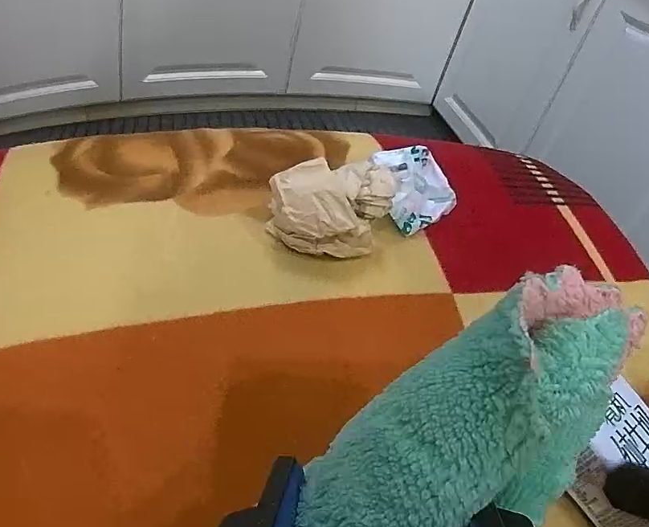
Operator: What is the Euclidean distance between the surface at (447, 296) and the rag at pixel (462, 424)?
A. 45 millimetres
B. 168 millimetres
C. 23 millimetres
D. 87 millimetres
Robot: B
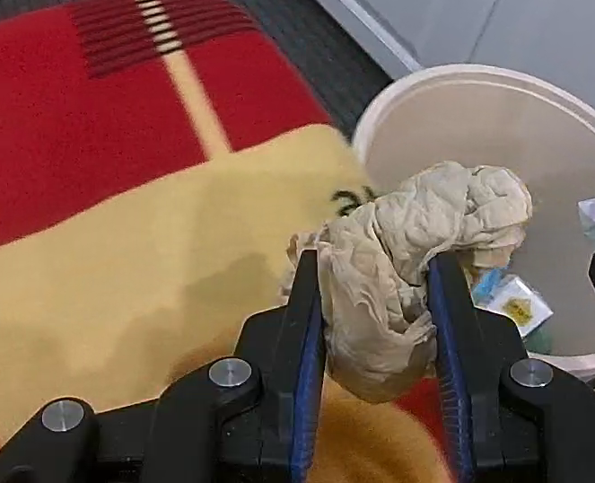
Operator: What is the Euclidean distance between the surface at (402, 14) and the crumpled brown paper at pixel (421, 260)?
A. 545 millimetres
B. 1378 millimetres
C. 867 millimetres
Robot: C
